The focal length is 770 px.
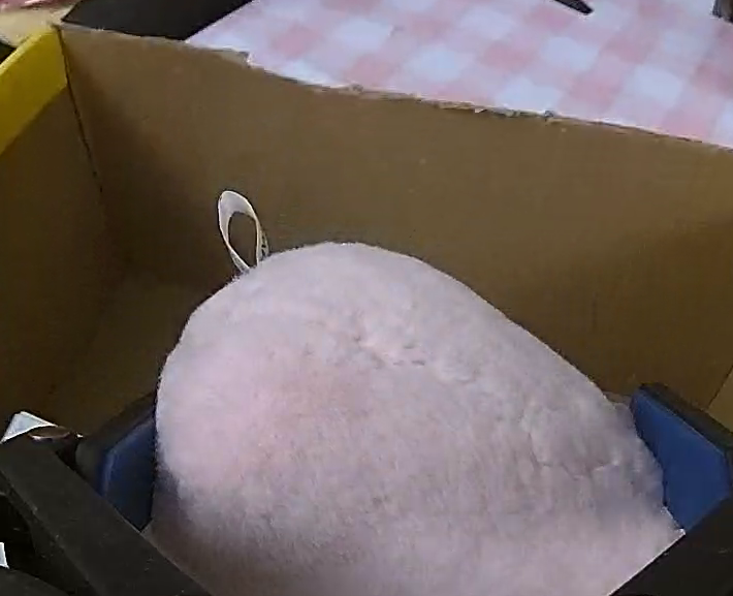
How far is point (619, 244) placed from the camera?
204 mm

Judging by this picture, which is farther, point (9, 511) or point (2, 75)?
point (2, 75)

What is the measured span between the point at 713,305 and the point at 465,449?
0.137 meters

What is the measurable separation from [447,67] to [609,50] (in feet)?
0.315

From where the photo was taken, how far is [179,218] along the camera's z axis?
265 mm

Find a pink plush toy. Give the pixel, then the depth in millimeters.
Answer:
[374,410], 103 millimeters

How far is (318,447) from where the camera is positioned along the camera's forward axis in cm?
10.1

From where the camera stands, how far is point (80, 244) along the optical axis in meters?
0.267

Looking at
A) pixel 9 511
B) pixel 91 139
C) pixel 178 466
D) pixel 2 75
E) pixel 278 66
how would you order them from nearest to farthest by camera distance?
pixel 9 511 < pixel 178 466 < pixel 2 75 < pixel 91 139 < pixel 278 66

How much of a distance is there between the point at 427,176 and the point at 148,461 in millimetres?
128

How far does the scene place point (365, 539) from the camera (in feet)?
0.318

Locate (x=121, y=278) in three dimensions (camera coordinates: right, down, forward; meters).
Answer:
(-0.099, -0.006, 0.301)

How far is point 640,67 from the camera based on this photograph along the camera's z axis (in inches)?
15.50

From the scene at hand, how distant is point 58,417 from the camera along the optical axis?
269 mm

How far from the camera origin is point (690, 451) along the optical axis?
10.4 centimetres

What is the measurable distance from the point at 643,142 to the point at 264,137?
0.108 metres

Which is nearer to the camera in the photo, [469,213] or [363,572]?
[363,572]

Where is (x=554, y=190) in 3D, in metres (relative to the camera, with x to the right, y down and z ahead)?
(0.050, -0.028, 0.200)
